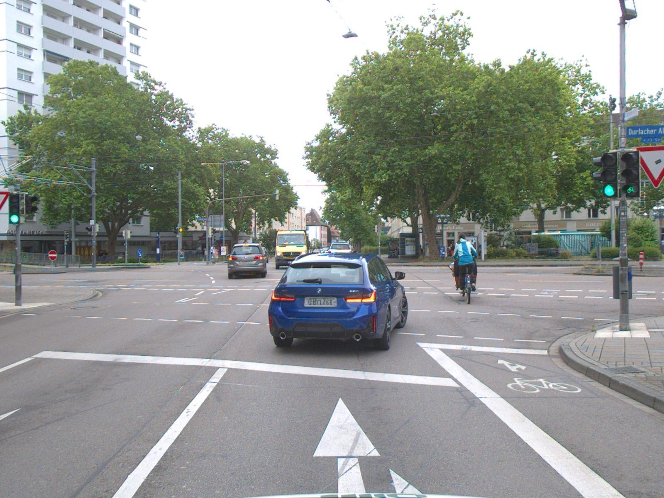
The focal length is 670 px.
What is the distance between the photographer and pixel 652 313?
1527 centimetres

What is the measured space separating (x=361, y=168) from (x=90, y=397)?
4734cm

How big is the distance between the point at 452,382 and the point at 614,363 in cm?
216

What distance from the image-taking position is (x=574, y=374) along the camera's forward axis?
324 inches

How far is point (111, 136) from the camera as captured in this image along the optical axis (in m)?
69.0

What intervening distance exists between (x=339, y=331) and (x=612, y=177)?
6.38 metres

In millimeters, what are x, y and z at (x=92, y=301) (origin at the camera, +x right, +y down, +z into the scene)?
(-7748, 1600, 21753)

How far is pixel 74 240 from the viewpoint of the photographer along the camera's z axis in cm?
7649

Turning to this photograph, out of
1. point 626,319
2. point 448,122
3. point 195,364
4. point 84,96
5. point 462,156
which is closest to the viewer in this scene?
point 195,364

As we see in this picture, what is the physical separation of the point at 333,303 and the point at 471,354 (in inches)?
87.0

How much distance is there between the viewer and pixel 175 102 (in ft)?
262

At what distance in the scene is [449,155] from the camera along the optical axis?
53226mm

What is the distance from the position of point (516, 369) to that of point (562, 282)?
52.7ft

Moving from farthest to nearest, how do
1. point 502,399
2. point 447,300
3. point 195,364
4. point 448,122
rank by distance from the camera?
point 448,122 → point 447,300 → point 195,364 → point 502,399

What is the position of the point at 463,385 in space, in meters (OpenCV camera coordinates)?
(1.50, 1.48, 7.62)

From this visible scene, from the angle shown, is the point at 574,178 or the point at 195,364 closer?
the point at 195,364

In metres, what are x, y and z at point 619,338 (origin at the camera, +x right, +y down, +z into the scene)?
(4.77, 1.41, 11.10)

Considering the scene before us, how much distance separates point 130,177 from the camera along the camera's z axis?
7470 cm

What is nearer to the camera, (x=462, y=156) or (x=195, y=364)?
(x=195, y=364)

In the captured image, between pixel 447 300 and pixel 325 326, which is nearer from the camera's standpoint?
pixel 325 326

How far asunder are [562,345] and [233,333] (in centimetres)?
566

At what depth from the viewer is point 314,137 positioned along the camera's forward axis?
191ft

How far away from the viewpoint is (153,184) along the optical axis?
71.9 metres
